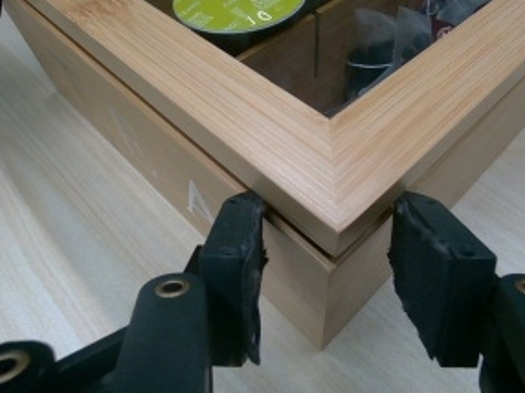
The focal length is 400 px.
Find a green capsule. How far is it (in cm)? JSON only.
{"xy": [239, 2], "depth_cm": 15.2}
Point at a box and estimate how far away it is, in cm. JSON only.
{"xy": [419, 149], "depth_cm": 8.8}
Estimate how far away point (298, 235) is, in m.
0.091
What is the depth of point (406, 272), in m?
0.086
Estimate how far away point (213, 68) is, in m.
0.103
